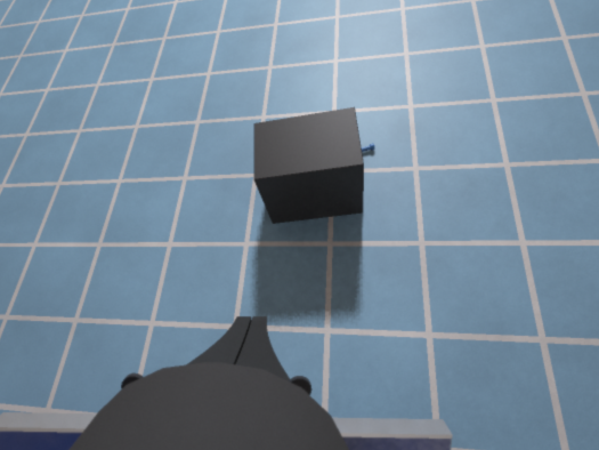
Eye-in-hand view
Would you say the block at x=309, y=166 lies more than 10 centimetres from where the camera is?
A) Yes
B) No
A
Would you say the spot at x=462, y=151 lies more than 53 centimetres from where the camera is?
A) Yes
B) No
B
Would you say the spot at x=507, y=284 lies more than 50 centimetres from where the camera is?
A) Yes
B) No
B
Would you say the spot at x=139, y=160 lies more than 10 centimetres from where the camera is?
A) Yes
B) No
A
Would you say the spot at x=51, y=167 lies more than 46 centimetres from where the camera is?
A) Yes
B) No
B
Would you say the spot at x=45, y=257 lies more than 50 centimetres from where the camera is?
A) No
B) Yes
A
